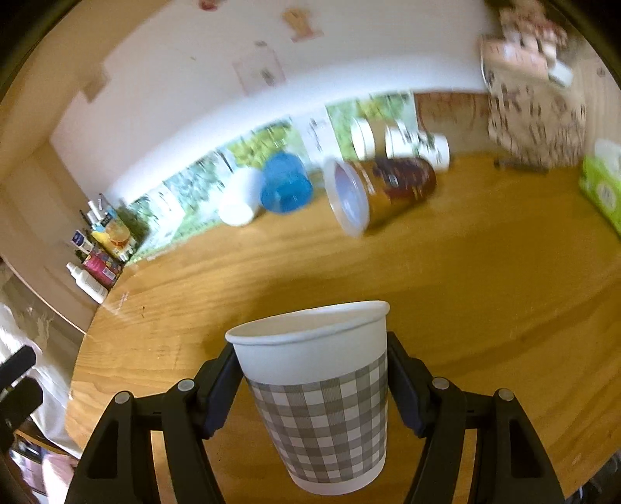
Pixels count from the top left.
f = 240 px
Estimate how far from the lens pixel (x=174, y=283) is. (in inches) -> 13 inches
What is the distance between the camera and pixel (x=382, y=116)? (in inches) -> 13 inches
is pixel (x=156, y=280) closer than 8.7 inches to the camera
Return a boolean. -> false
Pick the farther one: pixel (x=412, y=79) or pixel (x=269, y=473). -> pixel (x=412, y=79)
